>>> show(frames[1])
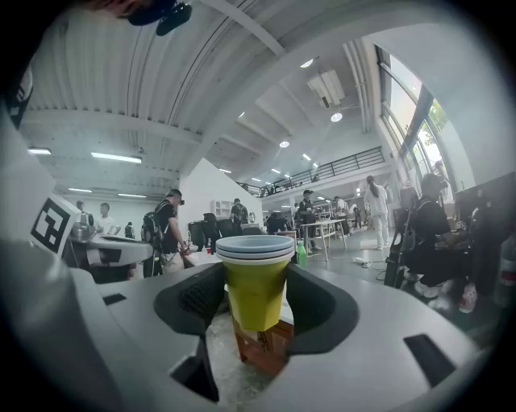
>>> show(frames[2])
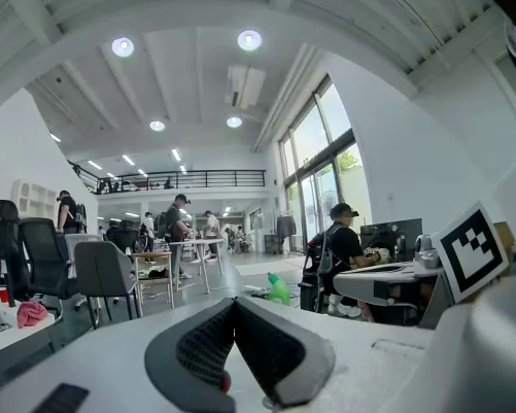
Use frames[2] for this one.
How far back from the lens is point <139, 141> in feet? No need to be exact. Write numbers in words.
Seventeen feet.
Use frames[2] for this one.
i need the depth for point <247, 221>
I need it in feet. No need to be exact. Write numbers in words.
Twenty-one feet.
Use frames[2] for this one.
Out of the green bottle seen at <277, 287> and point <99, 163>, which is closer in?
The green bottle seen at <277, 287>.
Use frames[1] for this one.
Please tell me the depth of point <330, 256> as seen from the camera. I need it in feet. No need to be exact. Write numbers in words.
Seven feet.
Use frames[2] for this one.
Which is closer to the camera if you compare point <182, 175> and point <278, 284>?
Point <278, 284>.
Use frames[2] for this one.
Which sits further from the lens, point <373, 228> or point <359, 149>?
Point <359, 149>.
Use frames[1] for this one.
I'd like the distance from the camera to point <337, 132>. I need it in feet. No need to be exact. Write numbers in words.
Sixteen feet.
